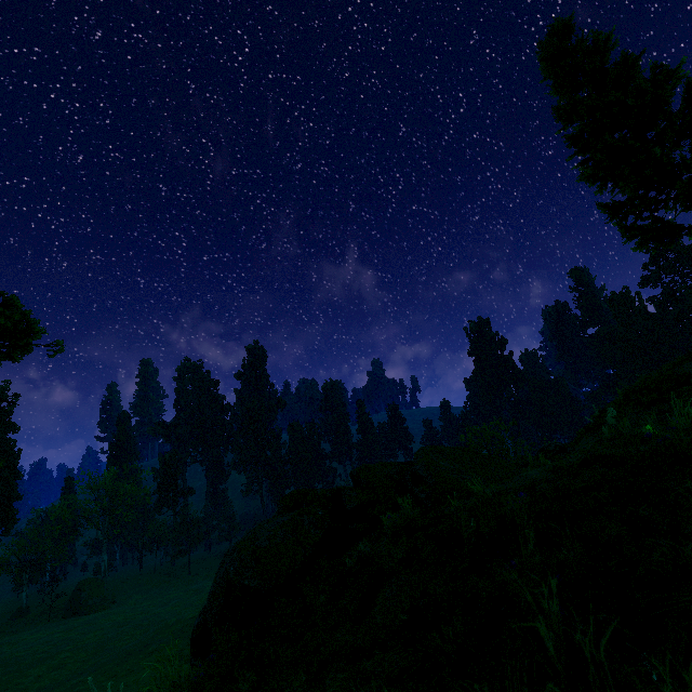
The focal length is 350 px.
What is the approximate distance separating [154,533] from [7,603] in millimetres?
30580

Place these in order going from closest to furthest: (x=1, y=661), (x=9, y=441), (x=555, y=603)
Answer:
(x=555, y=603)
(x=1, y=661)
(x=9, y=441)

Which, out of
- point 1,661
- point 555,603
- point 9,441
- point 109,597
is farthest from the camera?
point 9,441

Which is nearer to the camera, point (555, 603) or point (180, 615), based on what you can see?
point (555, 603)

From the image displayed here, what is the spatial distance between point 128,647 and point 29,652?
54.3 ft

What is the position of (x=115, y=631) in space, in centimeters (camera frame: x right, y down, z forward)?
(-3013, 3732, 4516)

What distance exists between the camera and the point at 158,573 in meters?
71.9

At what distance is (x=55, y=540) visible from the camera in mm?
79125

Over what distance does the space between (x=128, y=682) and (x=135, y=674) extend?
5.73ft

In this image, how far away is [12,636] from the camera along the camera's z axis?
2108 inches

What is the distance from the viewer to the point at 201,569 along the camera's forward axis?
73938mm

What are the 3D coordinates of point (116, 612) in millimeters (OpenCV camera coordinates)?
(-36752, 42632, 55344)

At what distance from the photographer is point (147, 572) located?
72.6 metres

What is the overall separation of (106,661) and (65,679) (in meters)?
3.19

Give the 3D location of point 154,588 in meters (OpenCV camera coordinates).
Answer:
(-36.85, 46.61, 66.44)

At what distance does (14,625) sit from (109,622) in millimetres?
22729

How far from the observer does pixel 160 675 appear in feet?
8.82

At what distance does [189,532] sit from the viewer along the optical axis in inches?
2854

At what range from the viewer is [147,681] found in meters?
28.2

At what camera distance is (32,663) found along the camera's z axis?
3841 cm

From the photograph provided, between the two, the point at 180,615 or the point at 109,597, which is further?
the point at 109,597

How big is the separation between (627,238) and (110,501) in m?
87.4
